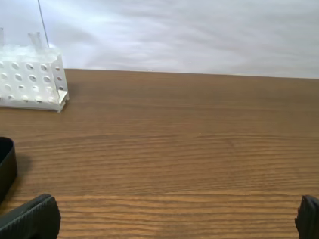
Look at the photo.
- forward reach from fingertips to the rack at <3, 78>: 0.290 m.
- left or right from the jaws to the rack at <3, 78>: Left.
